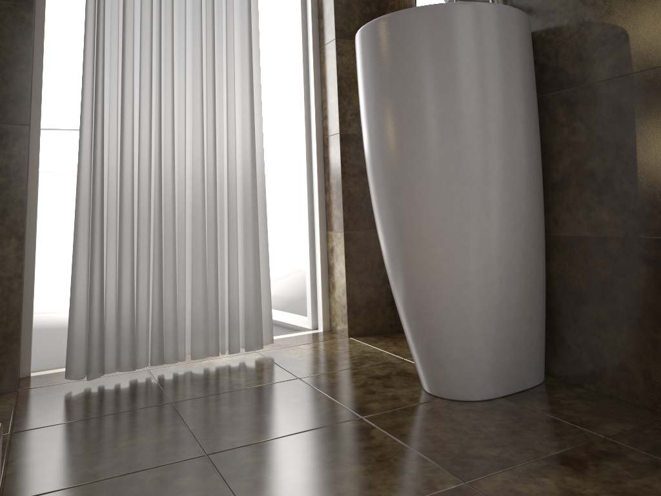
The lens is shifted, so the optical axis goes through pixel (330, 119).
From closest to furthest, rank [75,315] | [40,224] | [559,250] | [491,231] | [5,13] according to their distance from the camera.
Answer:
[491,231]
[559,250]
[75,315]
[5,13]
[40,224]

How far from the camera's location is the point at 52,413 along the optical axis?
4.25 ft

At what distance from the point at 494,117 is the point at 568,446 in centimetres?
65

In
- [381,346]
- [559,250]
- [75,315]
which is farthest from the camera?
[381,346]

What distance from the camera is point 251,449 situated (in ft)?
3.46

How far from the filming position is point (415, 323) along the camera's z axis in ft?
4.28

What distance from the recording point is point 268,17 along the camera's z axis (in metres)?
2.51

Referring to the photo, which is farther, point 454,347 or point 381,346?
point 381,346

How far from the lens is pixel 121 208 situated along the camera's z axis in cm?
161

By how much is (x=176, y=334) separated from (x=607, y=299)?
116 cm

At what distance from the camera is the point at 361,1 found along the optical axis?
218 centimetres

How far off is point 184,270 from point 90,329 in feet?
0.95

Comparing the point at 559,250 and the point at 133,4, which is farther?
the point at 133,4

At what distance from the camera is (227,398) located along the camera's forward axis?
1.35 m

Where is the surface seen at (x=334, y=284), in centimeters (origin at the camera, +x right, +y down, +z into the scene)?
(2, 60, 203)

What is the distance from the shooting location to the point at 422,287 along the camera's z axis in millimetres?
1274

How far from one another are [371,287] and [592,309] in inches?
33.5

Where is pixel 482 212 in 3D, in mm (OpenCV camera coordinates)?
(336, 206, 1232)

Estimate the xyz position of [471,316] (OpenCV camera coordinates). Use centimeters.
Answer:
(31, 44, 124)

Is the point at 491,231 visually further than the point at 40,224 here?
No

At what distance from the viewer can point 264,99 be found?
250 cm

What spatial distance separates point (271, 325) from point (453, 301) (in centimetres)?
76

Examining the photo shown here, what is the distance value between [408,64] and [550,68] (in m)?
0.42
